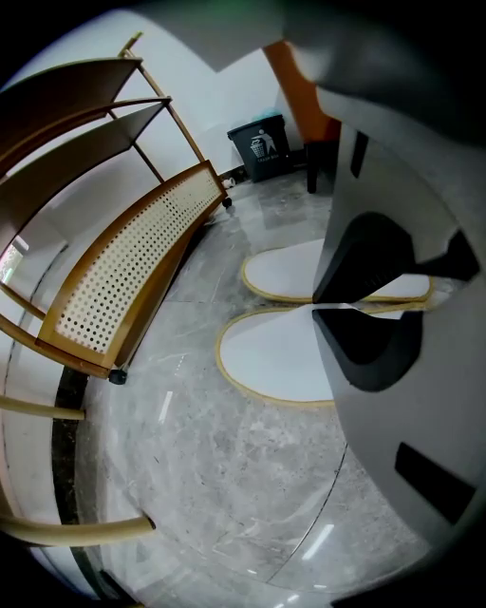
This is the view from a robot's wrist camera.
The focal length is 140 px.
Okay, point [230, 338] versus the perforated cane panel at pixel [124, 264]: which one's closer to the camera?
Point [230, 338] is closer.
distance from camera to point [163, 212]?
That's 10.8 inches.
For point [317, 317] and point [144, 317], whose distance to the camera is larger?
Point [144, 317], it's more distant.
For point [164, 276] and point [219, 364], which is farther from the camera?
I think point [164, 276].
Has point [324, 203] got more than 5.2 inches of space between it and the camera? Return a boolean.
true
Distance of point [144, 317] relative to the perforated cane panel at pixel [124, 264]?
Roughly 4.7 inches.
